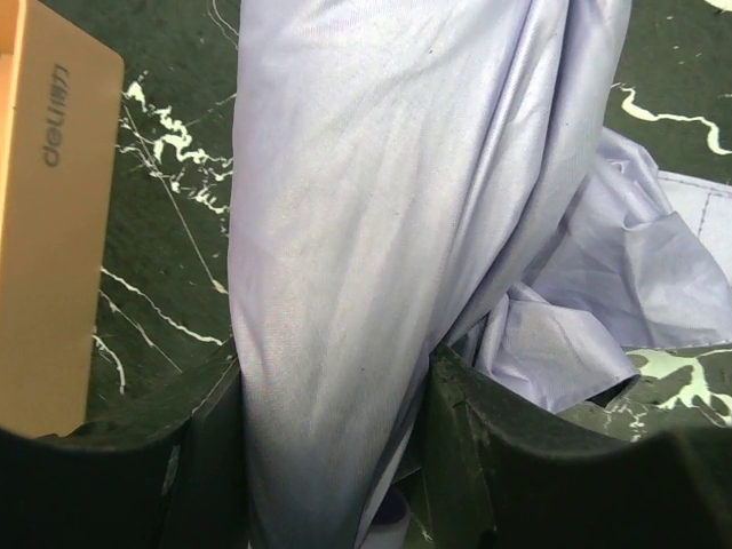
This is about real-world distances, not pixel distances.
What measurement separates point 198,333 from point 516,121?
121 mm

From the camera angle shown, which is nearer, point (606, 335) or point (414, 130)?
point (414, 130)

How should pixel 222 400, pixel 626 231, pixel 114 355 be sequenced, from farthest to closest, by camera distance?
pixel 114 355
pixel 626 231
pixel 222 400

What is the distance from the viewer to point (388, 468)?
109 millimetres

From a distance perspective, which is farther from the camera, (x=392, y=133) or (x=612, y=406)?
(x=612, y=406)

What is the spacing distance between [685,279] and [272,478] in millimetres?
110

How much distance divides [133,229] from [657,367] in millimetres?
174

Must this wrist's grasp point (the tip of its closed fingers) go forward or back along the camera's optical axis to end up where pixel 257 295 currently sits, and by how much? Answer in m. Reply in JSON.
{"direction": "back", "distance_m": 0.043}

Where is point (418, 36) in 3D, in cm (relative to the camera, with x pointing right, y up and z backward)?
(1.0, 4.8, -10.0)

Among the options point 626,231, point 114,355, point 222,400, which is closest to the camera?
point 222,400

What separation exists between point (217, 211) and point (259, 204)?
68 mm

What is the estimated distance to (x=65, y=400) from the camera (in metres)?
0.167

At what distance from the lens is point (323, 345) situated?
0.104 meters

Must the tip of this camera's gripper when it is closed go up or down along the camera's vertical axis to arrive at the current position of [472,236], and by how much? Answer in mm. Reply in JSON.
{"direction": "up", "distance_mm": 27}

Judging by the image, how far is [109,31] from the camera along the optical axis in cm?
17.6

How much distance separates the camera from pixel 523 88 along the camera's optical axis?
107mm

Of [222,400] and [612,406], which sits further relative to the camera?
[612,406]

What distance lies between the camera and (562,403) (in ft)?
0.416

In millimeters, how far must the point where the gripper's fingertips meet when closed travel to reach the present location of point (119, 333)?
85

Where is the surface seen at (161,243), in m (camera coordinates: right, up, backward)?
(-0.072, 0.011, -0.171)

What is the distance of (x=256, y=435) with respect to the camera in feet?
0.353

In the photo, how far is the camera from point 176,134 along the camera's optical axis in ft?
0.559

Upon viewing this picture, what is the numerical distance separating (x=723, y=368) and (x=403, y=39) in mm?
123

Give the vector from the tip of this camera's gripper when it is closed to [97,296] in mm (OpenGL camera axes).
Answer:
(-90, 11, -27)

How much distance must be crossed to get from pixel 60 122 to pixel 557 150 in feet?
0.474

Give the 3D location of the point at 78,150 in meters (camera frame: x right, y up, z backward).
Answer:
(-0.095, 0.041, -0.159)

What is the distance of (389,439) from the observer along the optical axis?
10.9cm
